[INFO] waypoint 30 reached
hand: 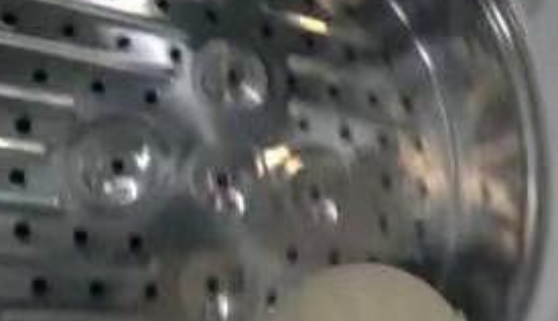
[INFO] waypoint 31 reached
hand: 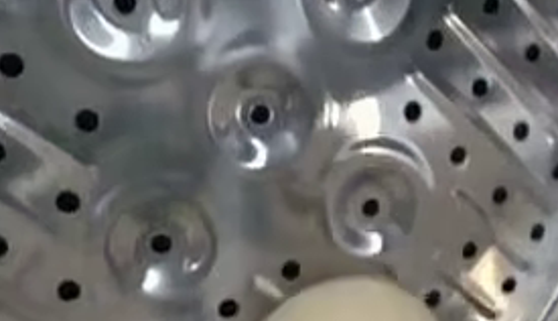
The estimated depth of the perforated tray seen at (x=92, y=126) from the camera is 8.1 inches.
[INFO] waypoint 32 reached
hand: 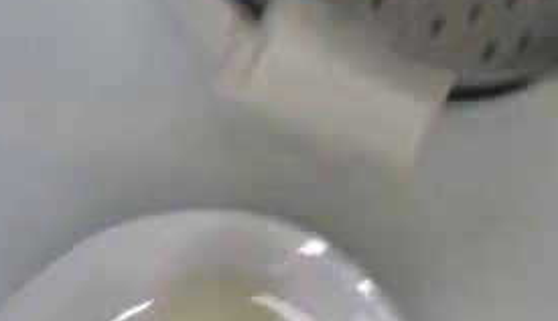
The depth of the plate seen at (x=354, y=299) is 18.0 inches.
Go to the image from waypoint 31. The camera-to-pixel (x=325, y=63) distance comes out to 8.7 inches.
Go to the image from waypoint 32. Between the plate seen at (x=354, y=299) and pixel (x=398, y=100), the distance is 8.4 inches.
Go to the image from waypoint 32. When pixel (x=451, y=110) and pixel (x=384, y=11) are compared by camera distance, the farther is pixel (x=451, y=110).
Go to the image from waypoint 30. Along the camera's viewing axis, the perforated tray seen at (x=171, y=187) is 13.0 inches out.
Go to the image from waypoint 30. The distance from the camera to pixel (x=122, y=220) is 12.6 inches.
